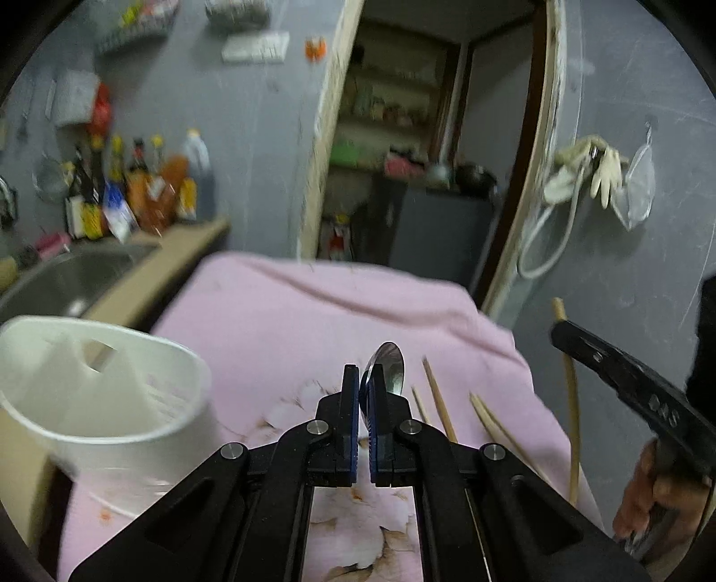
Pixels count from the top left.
The camera's distance to the hose at pixel (578, 191) comes out to 58.2cm.
The straight-line distance between the wooden counter at pixel (178, 264) and the pink cloth at pixel (291, 323) is 27.7cm.
The camera is separated from the pink cloth at pixel (291, 323) by 33.3cm.
Measured in 3D, the distance from the hose at pixel (578, 191) to the open doorway at pixel (415, 148) is 151.4cm.
In this image, the depth of point (168, 139) is roughly 52.5cm.
The open doorway at pixel (415, 148) has a depth from the camera of 182.4cm.
